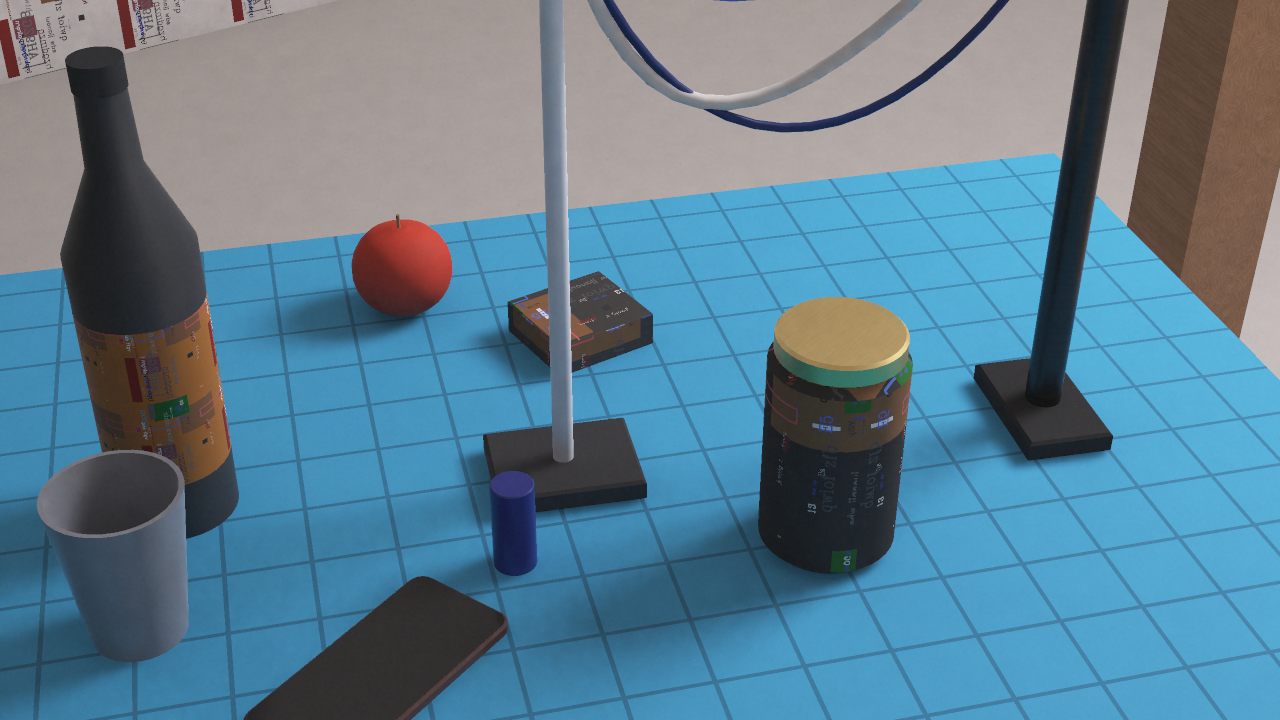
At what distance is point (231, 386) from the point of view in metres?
1.179

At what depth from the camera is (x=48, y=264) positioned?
3.165m

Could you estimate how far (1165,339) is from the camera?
1.233 m

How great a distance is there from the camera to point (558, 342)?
103.2 centimetres

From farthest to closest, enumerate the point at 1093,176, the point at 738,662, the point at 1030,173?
the point at 1030,173
the point at 1093,176
the point at 738,662

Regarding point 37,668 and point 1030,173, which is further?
point 1030,173

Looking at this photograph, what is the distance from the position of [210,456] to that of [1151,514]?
0.581 metres

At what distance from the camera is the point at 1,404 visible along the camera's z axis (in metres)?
1.160

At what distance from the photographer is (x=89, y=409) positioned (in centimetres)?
115.5

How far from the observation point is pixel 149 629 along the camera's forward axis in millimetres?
941

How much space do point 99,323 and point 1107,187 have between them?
2792 mm

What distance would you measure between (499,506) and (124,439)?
0.225 m

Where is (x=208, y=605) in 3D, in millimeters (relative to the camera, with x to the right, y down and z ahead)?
(-251, 143, 992)

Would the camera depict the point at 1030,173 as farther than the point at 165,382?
Yes

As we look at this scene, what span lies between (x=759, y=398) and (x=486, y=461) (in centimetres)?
19.6

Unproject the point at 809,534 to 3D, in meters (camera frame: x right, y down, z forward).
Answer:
(0.099, 0.102, 0.997)

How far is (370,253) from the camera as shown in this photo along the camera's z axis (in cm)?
121.8

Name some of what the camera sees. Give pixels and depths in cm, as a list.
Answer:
- bottle (142, 301): 94.8 cm
- box (593, 321): 120.1 cm
